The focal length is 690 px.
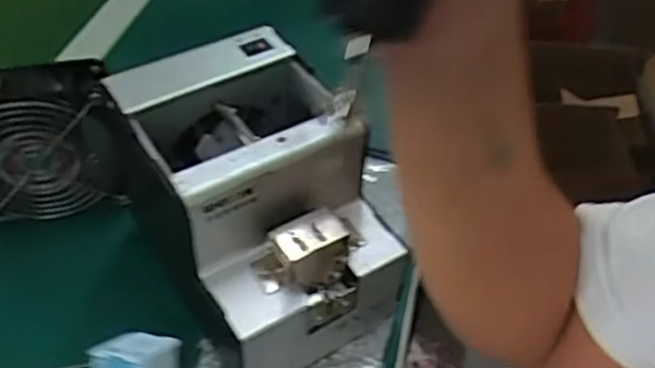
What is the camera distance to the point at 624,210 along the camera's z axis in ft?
1.180

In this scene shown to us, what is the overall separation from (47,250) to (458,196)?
0.400 m

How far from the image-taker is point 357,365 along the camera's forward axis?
0.481 m

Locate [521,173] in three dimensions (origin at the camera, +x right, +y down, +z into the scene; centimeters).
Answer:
(8.5, -0.5, 30.0)

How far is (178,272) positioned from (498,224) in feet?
1.200

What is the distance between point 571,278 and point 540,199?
60mm

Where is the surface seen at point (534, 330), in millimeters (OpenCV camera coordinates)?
(110, 78, 364)

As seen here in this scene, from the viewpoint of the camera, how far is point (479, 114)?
0.875 feet

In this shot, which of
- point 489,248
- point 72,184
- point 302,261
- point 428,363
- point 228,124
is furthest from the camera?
point 428,363

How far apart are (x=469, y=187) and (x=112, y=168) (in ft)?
1.109

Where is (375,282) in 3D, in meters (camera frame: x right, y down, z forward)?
(0.032, 0.064, 0.450)

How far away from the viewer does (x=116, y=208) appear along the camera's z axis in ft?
1.868

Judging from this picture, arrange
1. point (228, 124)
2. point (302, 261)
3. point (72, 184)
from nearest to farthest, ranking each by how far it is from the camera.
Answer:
point (302, 261), point (228, 124), point (72, 184)

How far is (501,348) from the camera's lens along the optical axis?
37.3cm

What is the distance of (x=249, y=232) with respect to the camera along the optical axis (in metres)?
0.437

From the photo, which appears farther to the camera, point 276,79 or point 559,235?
point 276,79

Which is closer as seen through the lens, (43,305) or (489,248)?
(489,248)

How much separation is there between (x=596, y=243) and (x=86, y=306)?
0.427 metres

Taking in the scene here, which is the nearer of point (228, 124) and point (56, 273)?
point (228, 124)

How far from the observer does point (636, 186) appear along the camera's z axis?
4.797ft

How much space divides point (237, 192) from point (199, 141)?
3.46 inches

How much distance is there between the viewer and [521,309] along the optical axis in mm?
355

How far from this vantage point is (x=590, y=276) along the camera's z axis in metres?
0.354
